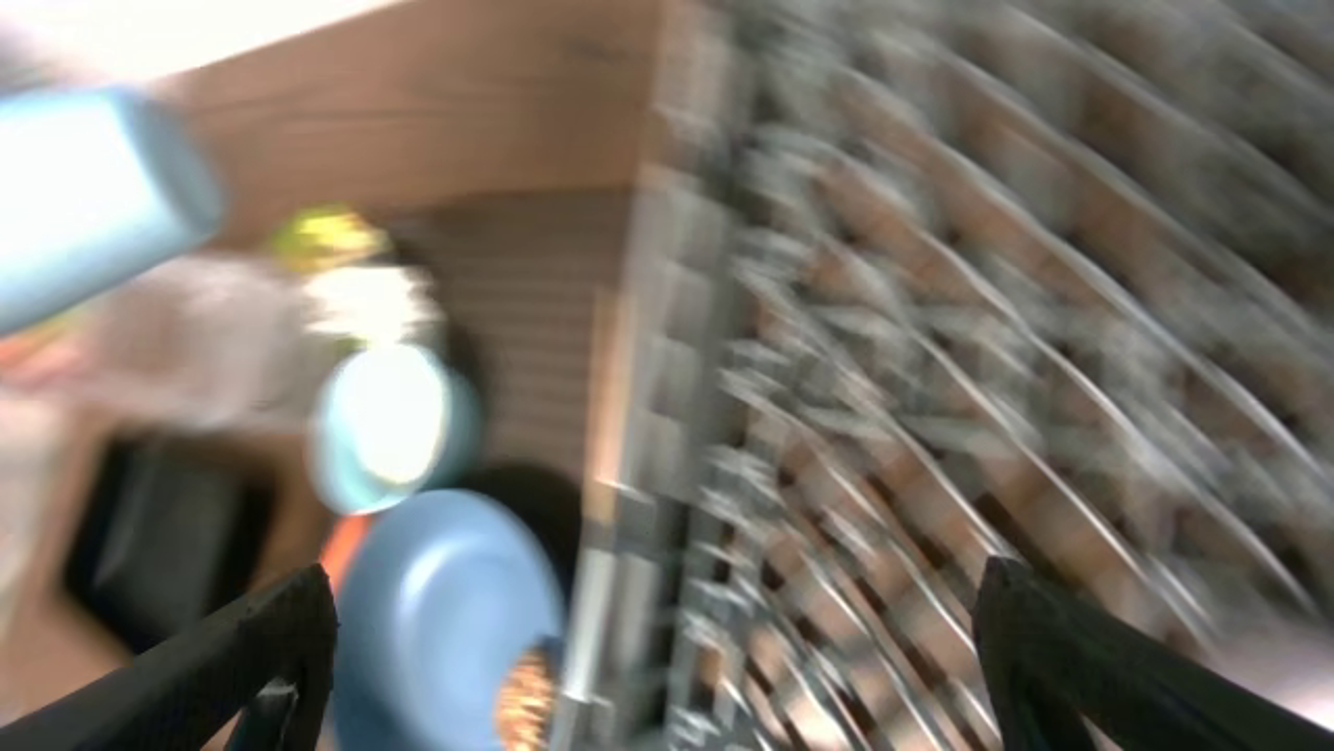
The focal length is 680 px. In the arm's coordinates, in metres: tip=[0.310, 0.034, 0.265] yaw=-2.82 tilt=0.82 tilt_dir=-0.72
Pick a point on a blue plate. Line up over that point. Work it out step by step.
Blue plate: pixel (451, 603)
Going straight down, the gripper lands at: (930, 573)
Gap right in the picture ~ -0.316 m
Gap up in the picture ~ -0.028 m
Picture right, in the arm's axes = (cos(yaw), sin(yaw)) = (cos(-2.82), sin(-2.82)) = (-0.949, -0.316)
Picture up, in the arm's axes = (-sin(yaw), cos(yaw)) = (0.316, -0.949)
Move = gap right * picture right + gap up * picture up = -0.316 * (-0.949, -0.316) + (-0.028) * (0.316, -0.949) = (0.291, 0.126) m
New position = tip + move = (0.310, 0.034) + (0.291, 0.126) = (0.601, 0.160) m
Length of the move = sqrt(0.291**2 + 0.126**2) = 0.317 m
Already lined up (within 0.02 m)? 0.317 >= 0.02, so no
